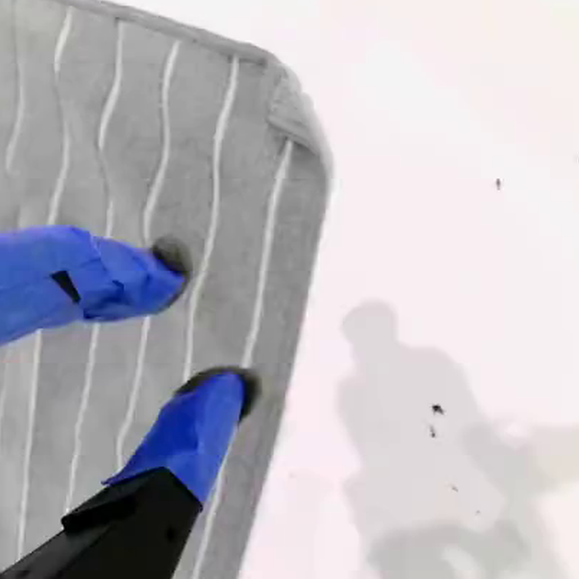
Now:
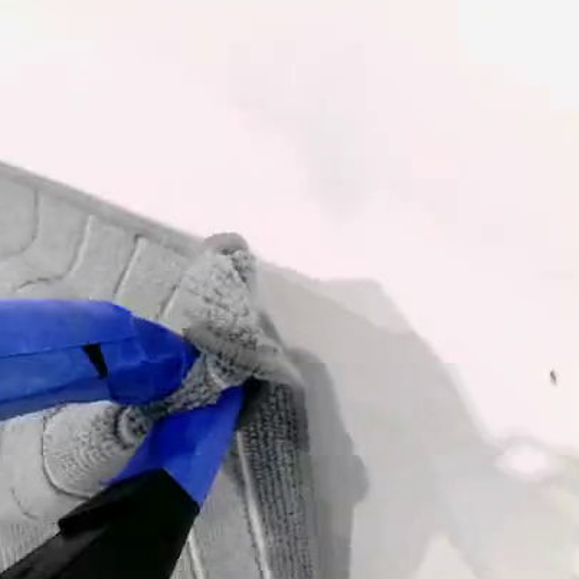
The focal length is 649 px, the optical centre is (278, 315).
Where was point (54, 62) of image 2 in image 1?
out of view
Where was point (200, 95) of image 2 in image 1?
out of view
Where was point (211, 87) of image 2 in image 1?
out of view
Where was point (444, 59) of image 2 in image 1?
out of view
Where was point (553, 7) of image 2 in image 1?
out of view
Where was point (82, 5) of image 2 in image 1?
out of view
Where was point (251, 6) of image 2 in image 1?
out of view
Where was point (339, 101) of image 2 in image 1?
out of view
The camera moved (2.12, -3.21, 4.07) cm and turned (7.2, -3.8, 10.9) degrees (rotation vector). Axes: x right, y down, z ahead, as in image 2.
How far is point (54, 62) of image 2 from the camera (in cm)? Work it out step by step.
Same point in image 1: out of view, so can't triangulate
Depth ≈ 19.9 cm
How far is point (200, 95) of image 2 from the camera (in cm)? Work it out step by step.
Same point in image 1: out of view, so can't triangulate
Depth ≈ 17.6 cm
